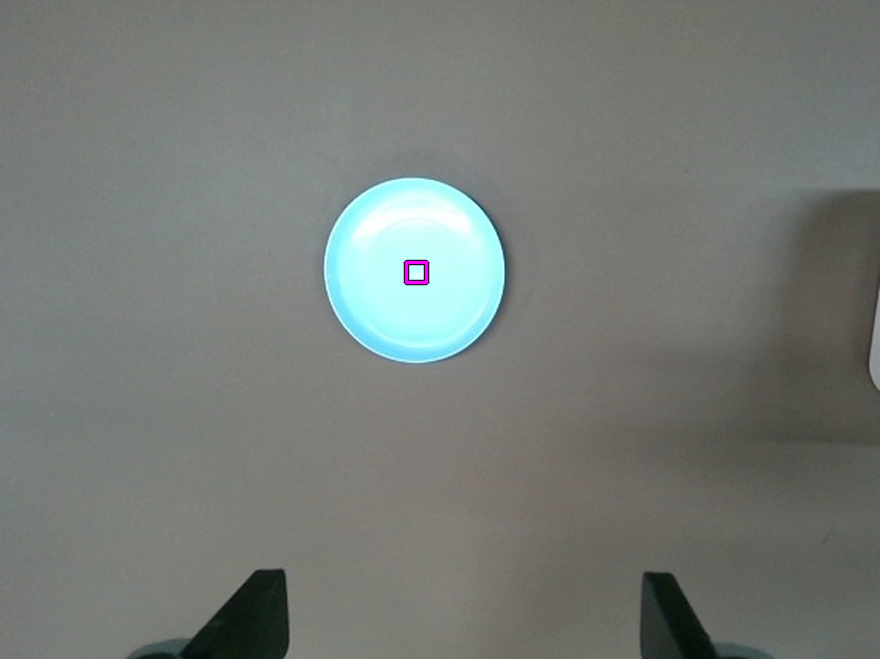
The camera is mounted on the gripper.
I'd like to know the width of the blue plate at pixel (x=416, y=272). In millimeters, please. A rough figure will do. 186 millimetres.
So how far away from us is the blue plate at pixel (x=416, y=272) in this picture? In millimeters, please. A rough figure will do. 618 millimetres.
